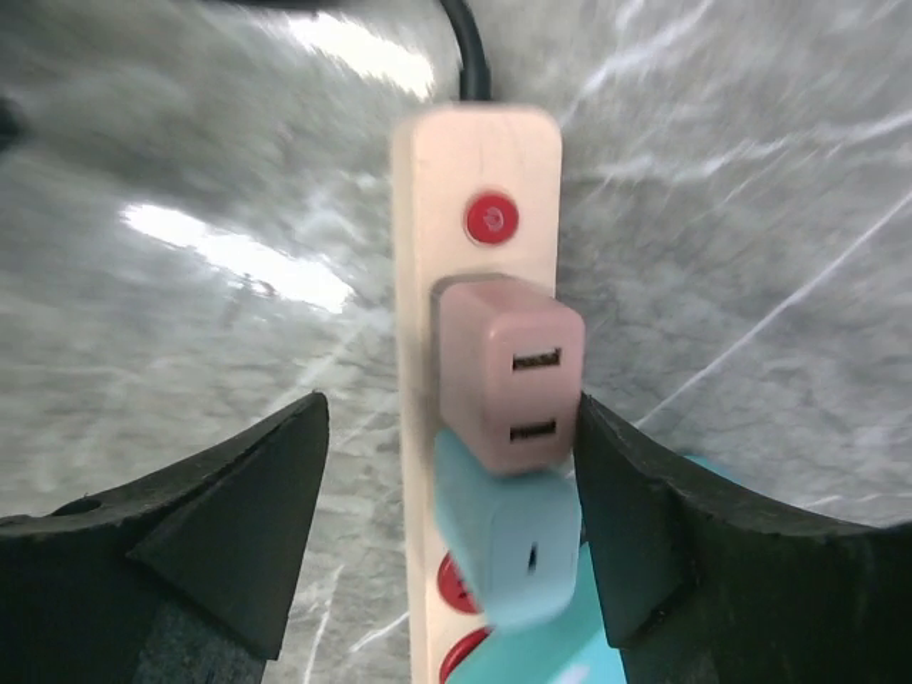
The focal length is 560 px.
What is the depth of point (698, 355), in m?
0.212
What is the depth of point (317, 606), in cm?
25.3
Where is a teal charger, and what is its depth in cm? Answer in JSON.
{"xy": [508, 527], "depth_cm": 13.8}
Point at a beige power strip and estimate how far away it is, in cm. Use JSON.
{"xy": [473, 164], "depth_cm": 15.8}
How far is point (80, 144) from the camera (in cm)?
19.3
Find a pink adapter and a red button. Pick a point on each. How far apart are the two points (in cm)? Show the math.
Pink adapter: pixel (510, 342), depth ~ 12.6 cm
Red button: pixel (492, 214), depth ~ 16.2 cm
Difference across the image ~ 3.7 cm
Depth difference = 16.2 - 12.6 = 3.6 cm
Distance = sqrt(difference across the image**2 + depth difference**2) = sqrt(3.7**2 + 3.6**2) = 5.2 cm
